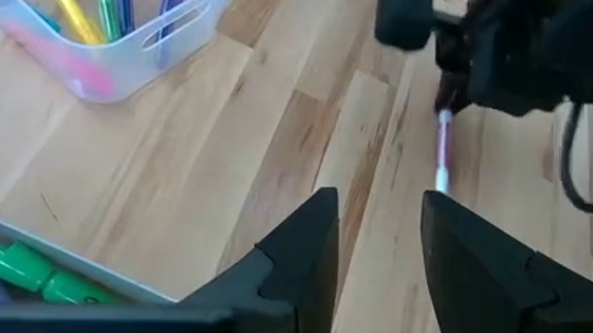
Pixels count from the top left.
Q: My fingers need to get to the marker at 86,30. Left or right, up or down, forward or back, by how much each?
a) left: 7.8 inches, then up: 0.4 inches, then forward: 9.5 inches b) right: 7.8 inches, then up: 0.4 inches, then forward: 9.5 inches
A: a
